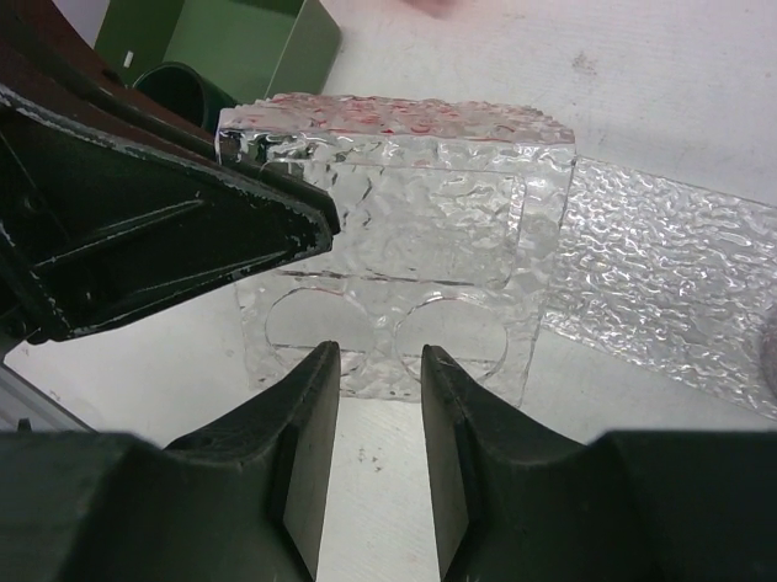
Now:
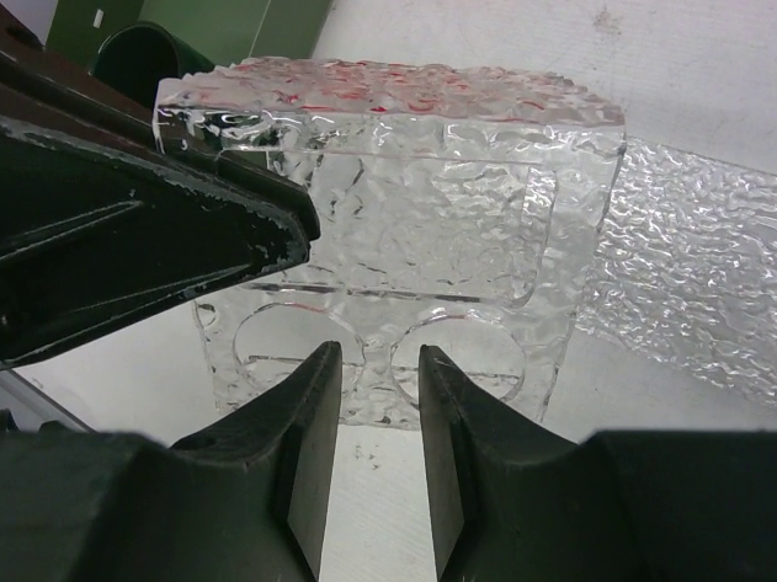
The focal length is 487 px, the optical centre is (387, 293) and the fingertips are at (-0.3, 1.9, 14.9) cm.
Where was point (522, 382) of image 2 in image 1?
[505, 356]
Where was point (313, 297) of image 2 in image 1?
[332, 282]
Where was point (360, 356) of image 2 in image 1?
[370, 333]
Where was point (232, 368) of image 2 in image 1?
[263, 346]
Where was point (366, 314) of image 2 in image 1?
[376, 296]
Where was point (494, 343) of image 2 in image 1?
[481, 321]
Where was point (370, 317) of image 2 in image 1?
[380, 299]
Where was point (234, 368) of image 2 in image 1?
[265, 346]
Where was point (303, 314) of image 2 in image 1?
[324, 296]
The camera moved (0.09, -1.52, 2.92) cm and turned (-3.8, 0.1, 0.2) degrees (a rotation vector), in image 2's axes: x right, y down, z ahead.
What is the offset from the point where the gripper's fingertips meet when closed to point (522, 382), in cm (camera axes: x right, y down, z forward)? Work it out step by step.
Same point in image 1: (505, 356)
Lens distortion: small
Without the rotation = (505, 356) rotated by (3.8, -0.1, -0.2) degrees = (504, 323)
Parallax in y = 323 - 382 = -59 px
Pixels from centre = 323 - 293 = 30 px
Depth = (focal length * move down - pixels from centre * move ahead) / parallax = (487 * (-1.52) - 30 * 2.92) / (-59) = (-740.24 - 87.6) / (-59) = -827.84 / (-59) = 14.0 cm
Right of the camera = (x - centre x) * depth / focal length = (522 - 387) * 14.0 / 487 = 3.9 cm
Down from the camera = (y - centre y) * depth / focal length = (382 - 293) * 14.0 / 487 = 2.6 cm
From the fingertips = (right, down, depth) - fingertips = (3.9, 2.6, 14.0) - (-0.3, 1.9, 14.9) = (4.2, 0.7, -0.9) cm
Would the fingertips close on that exact spot? maybe
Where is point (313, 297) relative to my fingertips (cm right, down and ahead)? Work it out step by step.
Same point in image 1: (332, 282)
Lens distortion: small
Without the rotation = (332, 282) rotated by (3.8, -0.1, -0.2) degrees = (331, 250)
Parallax in y = 250 - 297 = -47 px
Pixels from centre = 250 - 293 = -43 px
Depth = (focal length * move down - pixels from centre * move ahead) / parallax = (487 * (-1.52) - (-43) * 2.92) / (-47) = (-740.24 - (-125.56)) / (-47) = -614.68 / (-47) = 13.1 cm
Right of the camera = (x - centre x) * depth / focal length = (313 - 387) * 13.1 / 487 = -2.0 cm
Down from the camera = (y - centre y) * depth / focal length = (297 - 293) * 13.1 / 487 = 0.1 cm
From the fingertips = (right, down, depth) - fingertips = (-2.0, 0.1, 13.1) - (-0.3, 1.9, 14.9) = (-1.7, -1.8, -1.8) cm
Would the fingertips close on that exact spot? no
